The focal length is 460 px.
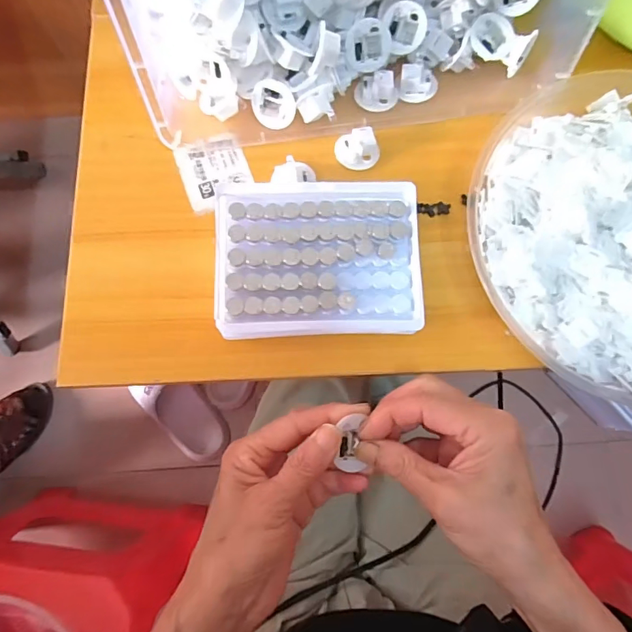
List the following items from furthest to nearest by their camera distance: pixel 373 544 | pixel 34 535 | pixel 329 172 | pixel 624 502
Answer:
pixel 624 502
pixel 34 535
pixel 373 544
pixel 329 172

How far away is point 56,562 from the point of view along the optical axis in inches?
24.92

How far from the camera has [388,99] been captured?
0.344 m

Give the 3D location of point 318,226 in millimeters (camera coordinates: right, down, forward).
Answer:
(1, -57, 294)

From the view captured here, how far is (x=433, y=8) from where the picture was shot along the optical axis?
0.332 metres

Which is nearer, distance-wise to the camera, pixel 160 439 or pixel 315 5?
pixel 315 5

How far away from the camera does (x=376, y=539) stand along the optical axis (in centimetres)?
42.8

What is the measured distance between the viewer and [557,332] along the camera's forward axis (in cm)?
29.9

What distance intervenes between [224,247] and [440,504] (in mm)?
193

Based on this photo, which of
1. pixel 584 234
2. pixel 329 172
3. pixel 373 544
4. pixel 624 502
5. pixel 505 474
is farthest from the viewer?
pixel 624 502

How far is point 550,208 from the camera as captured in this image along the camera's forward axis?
312 mm

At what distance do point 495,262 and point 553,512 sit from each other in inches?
25.16

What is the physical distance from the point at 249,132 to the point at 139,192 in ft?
0.310

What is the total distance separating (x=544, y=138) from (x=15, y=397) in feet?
2.733

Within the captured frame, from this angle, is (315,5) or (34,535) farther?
(34,535)

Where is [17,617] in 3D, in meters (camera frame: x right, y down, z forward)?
(-0.311, 0.315, 0.478)

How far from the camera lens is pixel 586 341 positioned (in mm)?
292

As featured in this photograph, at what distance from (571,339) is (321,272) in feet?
0.546

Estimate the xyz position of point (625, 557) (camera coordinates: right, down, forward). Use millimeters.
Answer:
(441, 345, 655)

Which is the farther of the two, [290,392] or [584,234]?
[290,392]

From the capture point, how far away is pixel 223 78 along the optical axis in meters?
0.318

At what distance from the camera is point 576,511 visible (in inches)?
30.15

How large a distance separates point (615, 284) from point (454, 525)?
19.2cm
